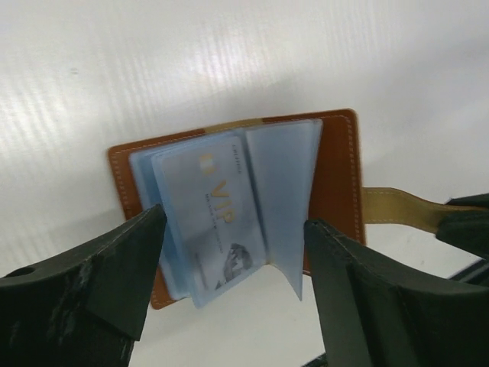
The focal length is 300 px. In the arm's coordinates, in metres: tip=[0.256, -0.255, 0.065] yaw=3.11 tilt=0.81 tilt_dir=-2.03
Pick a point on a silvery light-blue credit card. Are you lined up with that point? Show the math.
Silvery light-blue credit card: pixel (204, 185)
Where the gripper would land if lowered straight down: (214, 210)
Gap right in the image ≈ -0.006 m
Gap up in the image ≈ 0.016 m
Image right, in the arm's axes = (cos(yaw), sin(yaw)) = (cos(3.11), sin(3.11)) = (-1.000, 0.032)
Image up, in the arm's axes = (-sin(yaw), cos(yaw)) = (-0.032, -1.000)
Move = gap right * image right + gap up * image up = -0.006 * (-1.000, 0.032) + 0.016 * (-0.032, -1.000) = (0.005, -0.016) m
Target = tip + move = (0.256, -0.255) + (0.005, -0.016) = (0.261, -0.271) m
Distance to move = sqrt(0.005^2 + (-0.016)^2) = 0.017 m
Lined up (within 0.02 m)? 0.017 < 0.02, so yes
